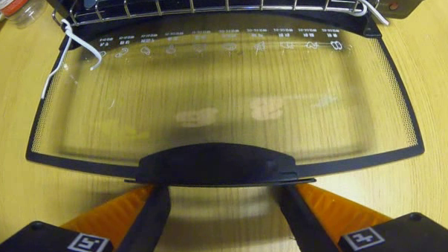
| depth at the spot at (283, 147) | 160 mm |
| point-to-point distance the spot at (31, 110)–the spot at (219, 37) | 181 mm |
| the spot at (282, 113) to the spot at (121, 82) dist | 119 mm |
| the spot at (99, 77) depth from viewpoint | 165 mm |
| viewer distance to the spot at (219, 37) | 173 mm |
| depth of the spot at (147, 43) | 172 mm |
